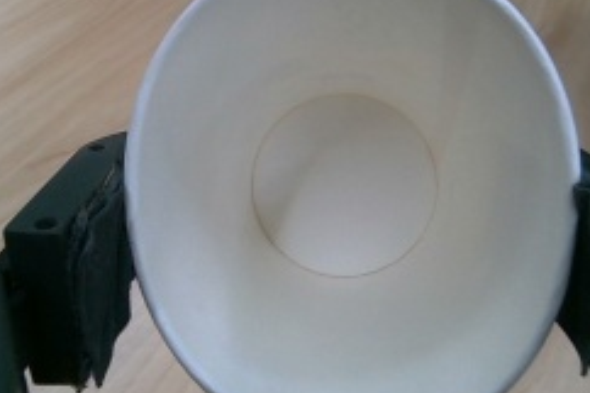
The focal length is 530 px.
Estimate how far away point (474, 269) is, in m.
0.097
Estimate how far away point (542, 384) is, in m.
0.229
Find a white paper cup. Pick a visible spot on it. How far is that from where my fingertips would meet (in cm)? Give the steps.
Where the fingertips would meet: pixel (317, 168), depth ≈ 11.2 cm
White paper cup: pixel (354, 150), depth ≈ 12.9 cm
Ahead = object depth − fingertip depth = 12.9 − 11.2 = 1.7 cm
Right of the fingertips ≈ 1.1 cm
Down from the fingertips ≈ -0.4 cm
Total distance = √(ahead² + right² + down²) = √(1.7² + 1.1² + (-0.4)²) = 2.1 cm
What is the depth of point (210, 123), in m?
0.104
